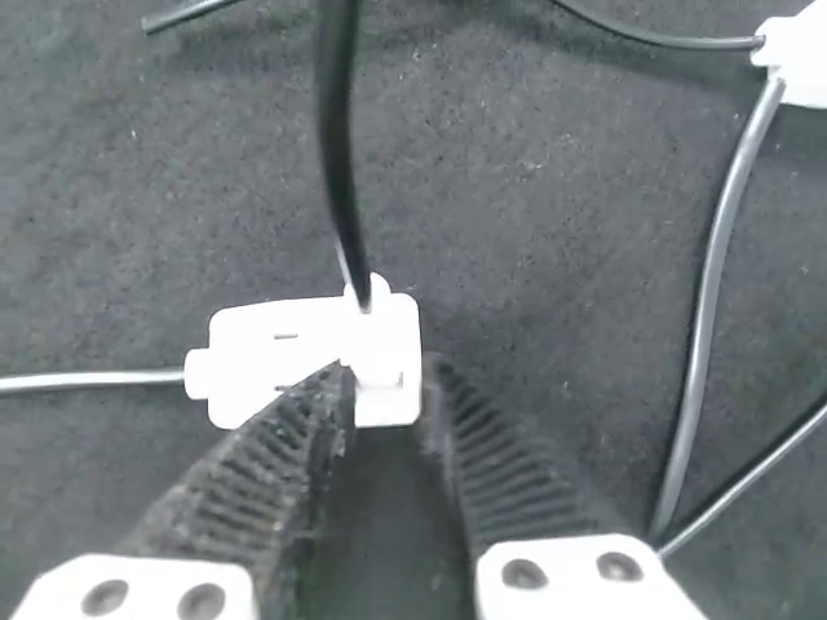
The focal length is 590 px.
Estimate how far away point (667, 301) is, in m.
0.155
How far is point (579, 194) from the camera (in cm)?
15.4
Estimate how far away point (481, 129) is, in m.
0.153
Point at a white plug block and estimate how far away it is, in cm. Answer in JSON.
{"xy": [268, 345], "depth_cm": 13.7}
